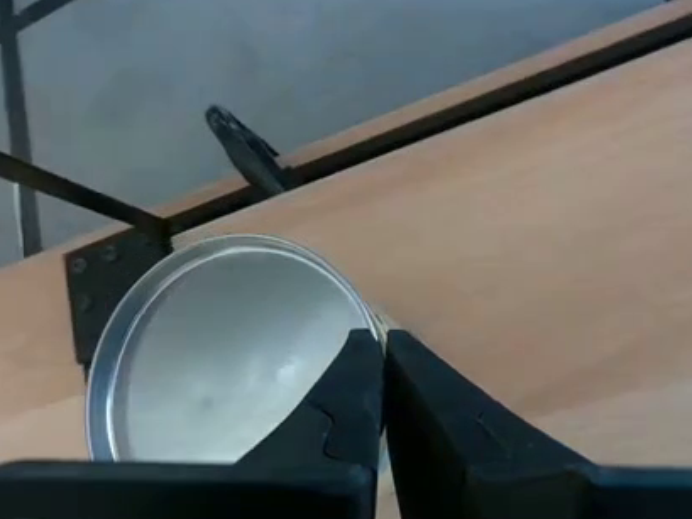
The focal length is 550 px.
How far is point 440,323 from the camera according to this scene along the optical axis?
206 mm

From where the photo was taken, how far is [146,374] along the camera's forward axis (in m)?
0.134

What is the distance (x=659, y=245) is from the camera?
0.190 m

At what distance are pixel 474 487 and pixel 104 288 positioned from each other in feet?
0.843

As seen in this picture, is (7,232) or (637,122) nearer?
(637,122)

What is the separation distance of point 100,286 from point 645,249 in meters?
0.244

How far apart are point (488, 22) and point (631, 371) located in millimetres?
1149

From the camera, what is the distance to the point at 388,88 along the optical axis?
3.986 ft

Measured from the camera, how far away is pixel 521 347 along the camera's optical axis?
196mm

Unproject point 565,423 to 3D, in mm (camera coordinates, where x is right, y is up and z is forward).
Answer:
(74, -55, 187)

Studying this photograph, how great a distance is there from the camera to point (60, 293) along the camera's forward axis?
12.06 inches

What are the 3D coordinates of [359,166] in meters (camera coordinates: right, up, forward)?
(0.005, 0.038, 0.227)

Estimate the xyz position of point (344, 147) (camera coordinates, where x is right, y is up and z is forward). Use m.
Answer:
(-0.001, 0.052, 0.257)

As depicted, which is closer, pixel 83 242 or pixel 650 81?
pixel 650 81

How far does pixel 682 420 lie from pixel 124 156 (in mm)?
1444

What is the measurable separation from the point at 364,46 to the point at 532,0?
366 millimetres

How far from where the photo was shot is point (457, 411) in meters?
0.071

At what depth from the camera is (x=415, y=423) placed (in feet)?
0.252

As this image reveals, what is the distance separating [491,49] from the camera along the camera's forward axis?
3.806 ft

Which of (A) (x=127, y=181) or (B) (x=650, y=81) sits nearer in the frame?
(B) (x=650, y=81)

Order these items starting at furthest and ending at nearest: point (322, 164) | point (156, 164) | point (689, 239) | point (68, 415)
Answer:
1. point (156, 164)
2. point (68, 415)
3. point (322, 164)
4. point (689, 239)

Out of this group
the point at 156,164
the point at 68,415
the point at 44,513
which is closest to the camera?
the point at 44,513

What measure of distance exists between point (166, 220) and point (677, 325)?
0.227m
